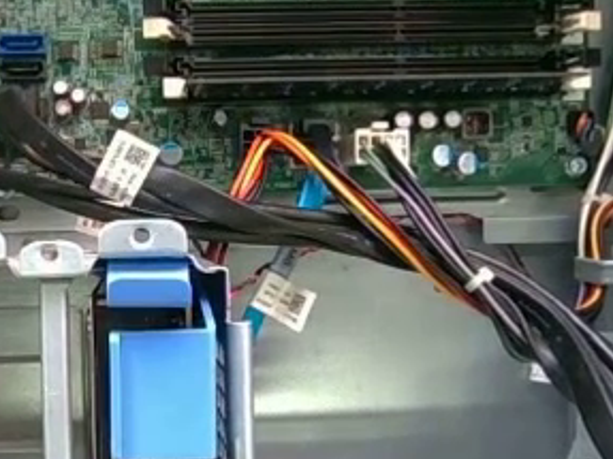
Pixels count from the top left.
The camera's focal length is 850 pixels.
Operator: I'd like the distance from the camera to the disk @ (x=167, y=398). Reply in plain English.
Robot: 16.4cm, roughly.
Operator: Between the spot at (x=45, y=176) and the spot at (x=120, y=13), how much farther out is the latter? Reply in plain English.
Robot: The spot at (x=120, y=13) is 5.8cm farther back.
Operator: Compare the depth of the spot at (x=244, y=438) and the spot at (x=297, y=252); which is closer to the camera? Reply in plain English.
Robot: The spot at (x=244, y=438) is closer.
Operator: Report the depth difference of the spot at (x=300, y=103) with respect to the spot at (x=236, y=393). Reply in plain English.
Robot: Estimated 13.1cm.
